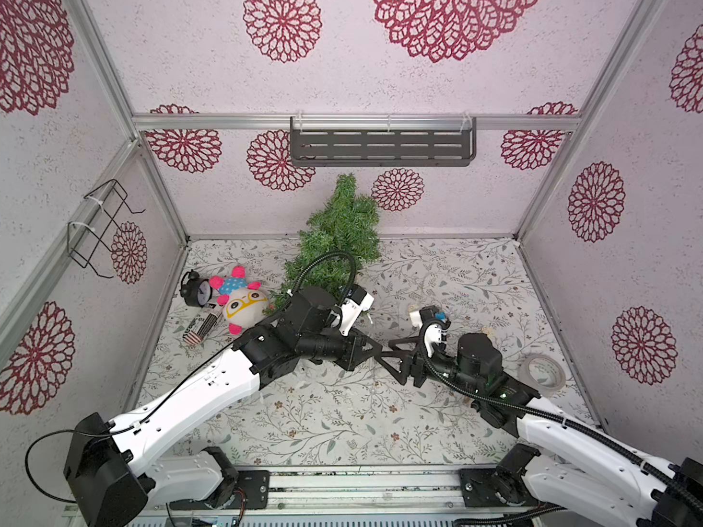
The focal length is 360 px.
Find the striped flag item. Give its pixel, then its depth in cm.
(196, 330), 96.6 cm
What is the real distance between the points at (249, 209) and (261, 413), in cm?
64.9
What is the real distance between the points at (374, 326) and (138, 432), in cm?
68.8
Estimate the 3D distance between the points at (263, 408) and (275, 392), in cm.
4.7
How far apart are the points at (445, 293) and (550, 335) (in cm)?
30.3
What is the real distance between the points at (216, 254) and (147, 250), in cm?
20.7
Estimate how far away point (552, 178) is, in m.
1.075
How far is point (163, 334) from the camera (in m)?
1.001
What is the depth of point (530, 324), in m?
1.022
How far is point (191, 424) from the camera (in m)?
0.465
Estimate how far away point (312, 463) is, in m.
0.793
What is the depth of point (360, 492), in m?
0.766
